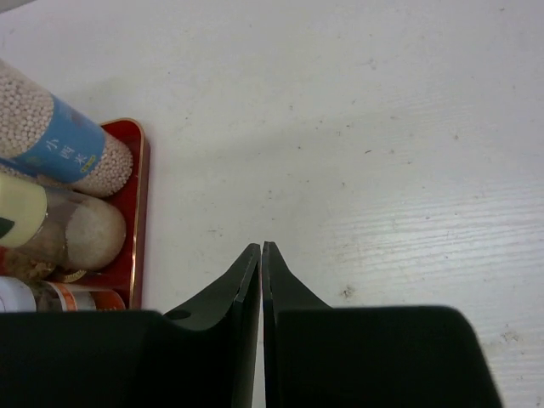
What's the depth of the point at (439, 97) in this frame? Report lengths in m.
0.255 metres
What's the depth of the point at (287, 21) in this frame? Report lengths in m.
0.322 metres
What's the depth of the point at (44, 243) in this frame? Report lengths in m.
0.235 metres
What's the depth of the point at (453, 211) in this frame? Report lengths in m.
0.227 metres
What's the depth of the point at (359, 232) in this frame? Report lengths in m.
0.241 metres
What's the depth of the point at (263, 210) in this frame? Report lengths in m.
0.269 metres
